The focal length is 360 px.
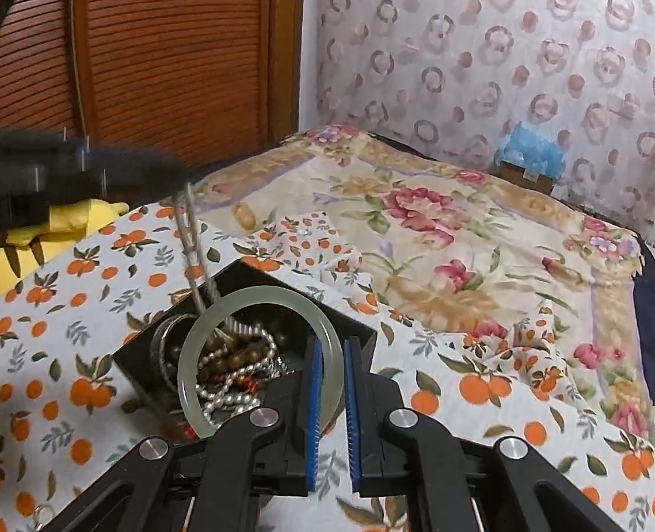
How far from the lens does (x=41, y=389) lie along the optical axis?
0.732ft

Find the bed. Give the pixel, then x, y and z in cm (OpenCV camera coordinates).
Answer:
[449,241], at (32.6, -6.4, 90.7)

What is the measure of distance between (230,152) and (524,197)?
1.08 metres

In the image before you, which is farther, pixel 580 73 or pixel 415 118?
pixel 415 118

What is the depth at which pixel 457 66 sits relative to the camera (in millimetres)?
1610

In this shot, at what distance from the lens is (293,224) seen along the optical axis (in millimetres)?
891

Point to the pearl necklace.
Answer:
[194, 248]

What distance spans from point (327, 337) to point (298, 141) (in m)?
1.29

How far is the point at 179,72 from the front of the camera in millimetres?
886

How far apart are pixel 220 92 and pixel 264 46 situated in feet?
0.85

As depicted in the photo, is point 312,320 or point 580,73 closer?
point 312,320

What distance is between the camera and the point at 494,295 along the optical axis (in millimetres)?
740

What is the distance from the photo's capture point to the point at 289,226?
34.32 inches

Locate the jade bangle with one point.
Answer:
(201,333)

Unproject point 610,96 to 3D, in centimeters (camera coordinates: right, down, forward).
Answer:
(143.5, -85.7, 120.8)

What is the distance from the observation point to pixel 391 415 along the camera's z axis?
80mm

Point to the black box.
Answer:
(242,333)

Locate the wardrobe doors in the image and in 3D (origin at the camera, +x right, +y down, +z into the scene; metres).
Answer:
(174, 6), at (-0.443, -0.738, 0.741)

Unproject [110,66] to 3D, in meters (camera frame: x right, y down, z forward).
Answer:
(-0.565, -0.513, 0.682)

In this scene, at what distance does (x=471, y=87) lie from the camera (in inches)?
64.34

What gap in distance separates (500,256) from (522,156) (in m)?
1.08

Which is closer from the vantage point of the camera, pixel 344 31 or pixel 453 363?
pixel 453 363
